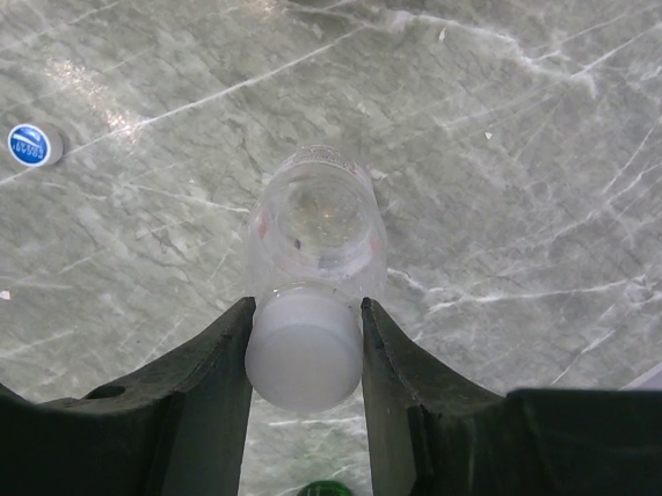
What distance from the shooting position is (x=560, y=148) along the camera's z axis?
13.29 inches

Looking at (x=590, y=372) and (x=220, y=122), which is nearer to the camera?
(x=220, y=122)

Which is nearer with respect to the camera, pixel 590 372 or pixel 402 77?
pixel 402 77

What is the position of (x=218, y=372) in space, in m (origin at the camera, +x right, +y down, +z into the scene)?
(-0.023, 0.026, 0.093)

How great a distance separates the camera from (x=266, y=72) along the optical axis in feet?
1.024

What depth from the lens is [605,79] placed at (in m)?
0.323

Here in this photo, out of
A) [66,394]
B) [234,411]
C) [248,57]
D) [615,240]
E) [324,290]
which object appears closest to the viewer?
[234,411]

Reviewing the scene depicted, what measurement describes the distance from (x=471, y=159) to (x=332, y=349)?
256 millimetres

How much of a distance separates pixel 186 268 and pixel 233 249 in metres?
0.041

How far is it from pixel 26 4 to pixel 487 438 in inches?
14.76

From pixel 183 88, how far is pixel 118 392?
282 mm

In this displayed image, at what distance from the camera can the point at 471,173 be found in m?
0.341

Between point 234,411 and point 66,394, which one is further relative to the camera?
point 66,394

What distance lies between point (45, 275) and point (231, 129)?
189 millimetres

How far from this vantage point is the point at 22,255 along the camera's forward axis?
347 mm

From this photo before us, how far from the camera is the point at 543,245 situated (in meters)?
0.361

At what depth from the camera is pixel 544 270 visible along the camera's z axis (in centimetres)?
36.8

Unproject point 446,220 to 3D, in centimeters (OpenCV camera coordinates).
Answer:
(8.9, -2.1, 35.2)

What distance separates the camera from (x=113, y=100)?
12.35 inches

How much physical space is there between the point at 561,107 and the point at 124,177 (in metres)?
0.320

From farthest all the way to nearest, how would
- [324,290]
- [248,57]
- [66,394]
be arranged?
1. [66,394]
2. [248,57]
3. [324,290]

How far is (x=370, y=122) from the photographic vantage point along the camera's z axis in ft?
1.069

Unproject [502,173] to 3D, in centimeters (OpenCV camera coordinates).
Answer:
(12.8, -5.6, 34.2)
